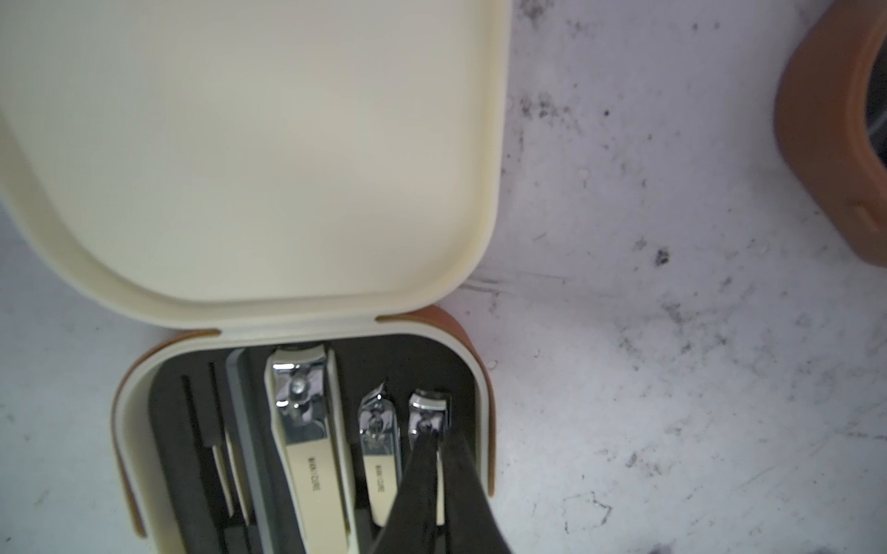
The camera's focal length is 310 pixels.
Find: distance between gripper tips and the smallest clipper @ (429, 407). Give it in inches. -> 0.5
